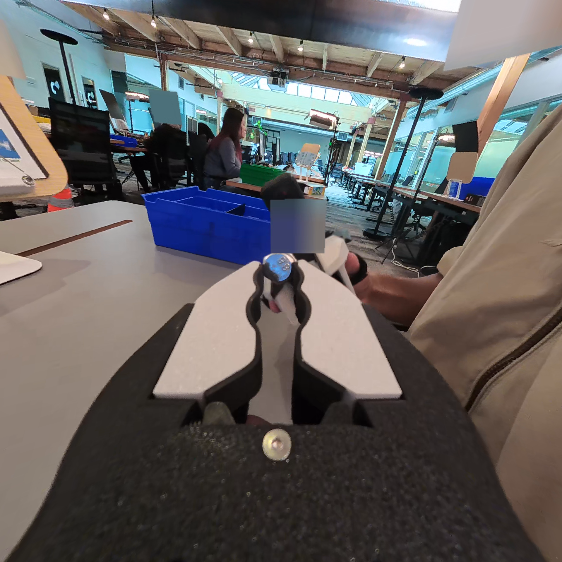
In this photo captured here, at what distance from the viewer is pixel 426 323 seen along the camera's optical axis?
0.280 metres

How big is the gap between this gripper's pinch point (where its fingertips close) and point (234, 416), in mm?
151

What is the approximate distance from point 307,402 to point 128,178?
5.035 meters

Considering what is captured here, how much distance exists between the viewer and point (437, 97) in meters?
2.922

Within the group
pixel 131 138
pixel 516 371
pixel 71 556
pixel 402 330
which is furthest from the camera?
pixel 131 138

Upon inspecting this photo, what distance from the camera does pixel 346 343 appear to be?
0.077 meters

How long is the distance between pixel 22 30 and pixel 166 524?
8539 millimetres

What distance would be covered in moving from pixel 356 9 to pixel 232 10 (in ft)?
5.425

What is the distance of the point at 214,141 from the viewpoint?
2.010 metres

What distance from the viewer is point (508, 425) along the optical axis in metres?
0.201

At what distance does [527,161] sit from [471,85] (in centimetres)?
607.1

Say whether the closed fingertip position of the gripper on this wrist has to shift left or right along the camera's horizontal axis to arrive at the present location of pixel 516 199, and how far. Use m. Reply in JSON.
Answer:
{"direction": "right", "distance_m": 0.254}

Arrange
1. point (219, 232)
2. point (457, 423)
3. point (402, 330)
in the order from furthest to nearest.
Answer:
1. point (219, 232)
2. point (402, 330)
3. point (457, 423)

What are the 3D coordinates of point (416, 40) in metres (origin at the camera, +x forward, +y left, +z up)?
(3.086, -1.779, 3.143)

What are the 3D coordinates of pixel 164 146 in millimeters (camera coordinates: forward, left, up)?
(3136, 1551, 1785)

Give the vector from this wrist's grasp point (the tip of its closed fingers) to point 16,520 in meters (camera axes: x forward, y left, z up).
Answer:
(-0.006, 0.153, -0.149)

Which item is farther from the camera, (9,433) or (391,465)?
(9,433)

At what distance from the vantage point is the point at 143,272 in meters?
0.401

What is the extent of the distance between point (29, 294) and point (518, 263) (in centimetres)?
56.3

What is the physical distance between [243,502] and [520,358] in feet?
0.903

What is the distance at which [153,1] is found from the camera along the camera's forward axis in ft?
10.833

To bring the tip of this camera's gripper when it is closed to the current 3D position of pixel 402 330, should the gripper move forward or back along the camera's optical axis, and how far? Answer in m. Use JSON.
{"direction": "forward", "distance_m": 0.240}

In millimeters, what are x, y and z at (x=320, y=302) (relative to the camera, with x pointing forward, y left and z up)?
(95, -16, -9)

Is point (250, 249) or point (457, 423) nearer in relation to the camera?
point (457, 423)

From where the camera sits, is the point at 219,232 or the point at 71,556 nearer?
the point at 71,556

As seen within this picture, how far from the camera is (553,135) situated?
24.2 centimetres

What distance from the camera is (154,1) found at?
3.302m
